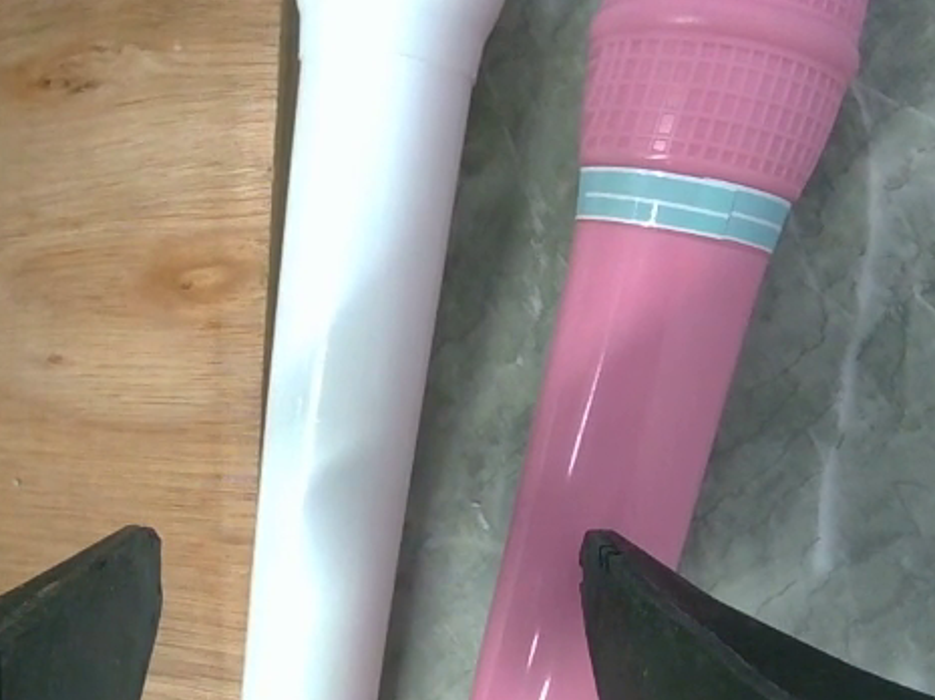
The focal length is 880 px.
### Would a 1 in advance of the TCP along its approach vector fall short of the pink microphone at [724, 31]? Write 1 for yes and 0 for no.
1

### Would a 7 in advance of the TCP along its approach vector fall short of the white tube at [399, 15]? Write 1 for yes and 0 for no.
0

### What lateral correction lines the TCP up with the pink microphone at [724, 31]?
Right by 0.055 m.

